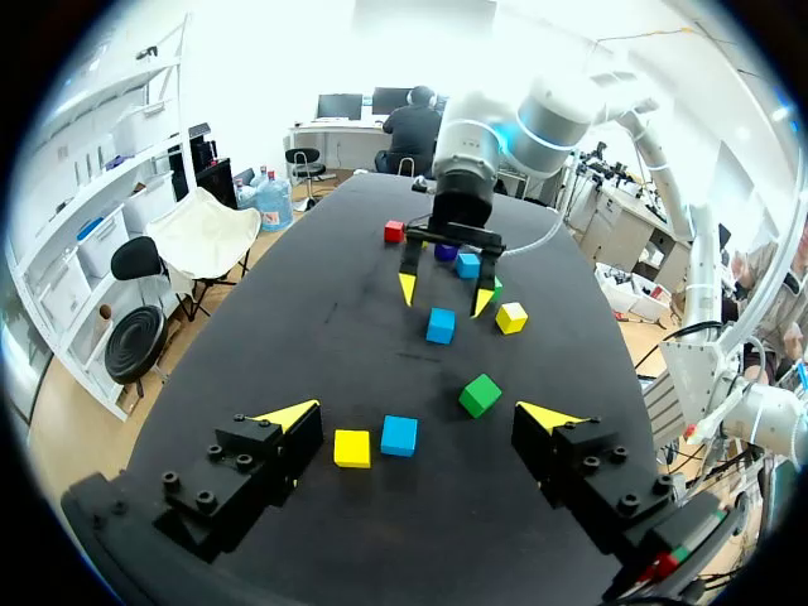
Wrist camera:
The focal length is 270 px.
Moving your eyes downward from the top of the picture, which do you hit first: the green cube near 481,392 or the end blue cube near 467,265?
Answer: The end blue cube.
If you crop this photo from the top edge downward, is the green cube near 481,392 the last of the two to be cut away, compared with the end blue cube near 467,265?
Answer: Yes.
For the end blue cube near 467,265 and the green cube near 481,392 to be equally far from the camera by moving only the green cube near 481,392, should the green cube near 481,392 go toward the camera or away from the camera?
Answer: Away from the camera.
